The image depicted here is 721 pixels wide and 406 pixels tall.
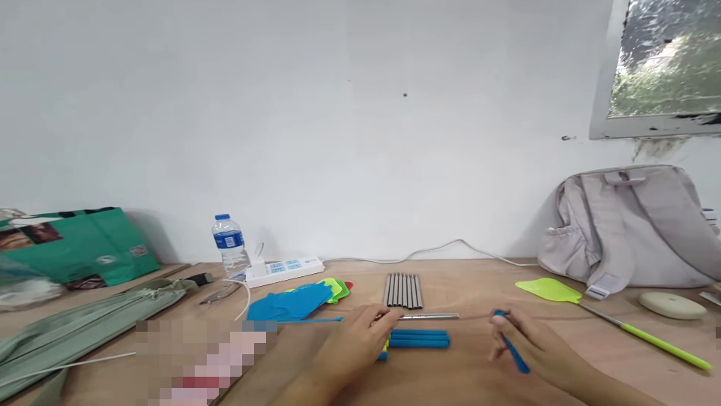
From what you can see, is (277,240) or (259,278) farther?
(277,240)

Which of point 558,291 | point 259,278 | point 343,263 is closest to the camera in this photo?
point 558,291

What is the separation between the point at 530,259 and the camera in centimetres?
64.1

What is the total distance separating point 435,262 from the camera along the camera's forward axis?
2.210ft

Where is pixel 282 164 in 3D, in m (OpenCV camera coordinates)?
(-0.209, -0.136, 0.696)

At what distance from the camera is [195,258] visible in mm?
861

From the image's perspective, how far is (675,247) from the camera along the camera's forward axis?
17.71 inches

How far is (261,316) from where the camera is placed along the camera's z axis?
0.462 metres

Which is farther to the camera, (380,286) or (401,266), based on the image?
(401,266)

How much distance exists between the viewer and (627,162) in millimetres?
588

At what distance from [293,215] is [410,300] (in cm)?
45.3

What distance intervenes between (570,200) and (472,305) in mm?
439

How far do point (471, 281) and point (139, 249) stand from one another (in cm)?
97.2

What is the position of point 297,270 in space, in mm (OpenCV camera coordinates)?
(-171, 248, 659)

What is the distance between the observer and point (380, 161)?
2.155 feet

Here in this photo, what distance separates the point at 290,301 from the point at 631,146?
0.984 meters

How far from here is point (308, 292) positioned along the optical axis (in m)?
0.529

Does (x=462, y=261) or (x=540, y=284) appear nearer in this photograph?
(x=540, y=284)

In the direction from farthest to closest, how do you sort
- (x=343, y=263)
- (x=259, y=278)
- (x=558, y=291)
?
1. (x=343, y=263)
2. (x=259, y=278)
3. (x=558, y=291)

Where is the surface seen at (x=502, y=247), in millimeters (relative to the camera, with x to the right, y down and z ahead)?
(422, 173, 656)

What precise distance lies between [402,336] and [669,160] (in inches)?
34.84

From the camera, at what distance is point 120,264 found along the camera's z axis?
2.431 ft

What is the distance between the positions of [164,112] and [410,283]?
33.29 inches
